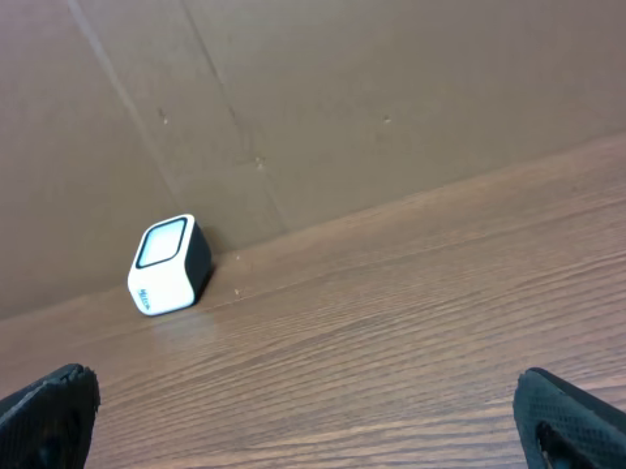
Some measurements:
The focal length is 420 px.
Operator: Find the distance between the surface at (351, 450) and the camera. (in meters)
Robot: 0.291 m
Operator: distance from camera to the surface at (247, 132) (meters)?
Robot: 0.602 m
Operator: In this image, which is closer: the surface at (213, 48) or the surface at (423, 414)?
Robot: the surface at (423, 414)
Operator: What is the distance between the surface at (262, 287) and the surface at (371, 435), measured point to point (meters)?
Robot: 0.279 m
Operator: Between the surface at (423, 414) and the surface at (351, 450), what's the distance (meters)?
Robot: 0.056 m
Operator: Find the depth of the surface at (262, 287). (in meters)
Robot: 0.544 m
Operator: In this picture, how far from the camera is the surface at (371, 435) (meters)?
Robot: 0.296 m
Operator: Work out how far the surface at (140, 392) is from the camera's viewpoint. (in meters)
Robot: 0.439 m
